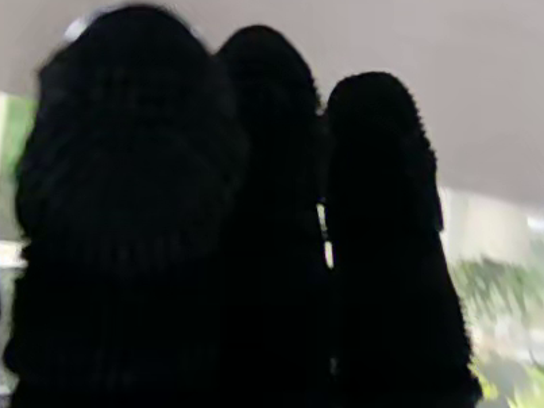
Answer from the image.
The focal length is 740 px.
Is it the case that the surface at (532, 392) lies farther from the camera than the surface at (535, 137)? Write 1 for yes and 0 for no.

1

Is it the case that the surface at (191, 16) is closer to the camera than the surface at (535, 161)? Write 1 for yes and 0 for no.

1

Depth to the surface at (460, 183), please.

49.7 cm

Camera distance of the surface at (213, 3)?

24.1 cm

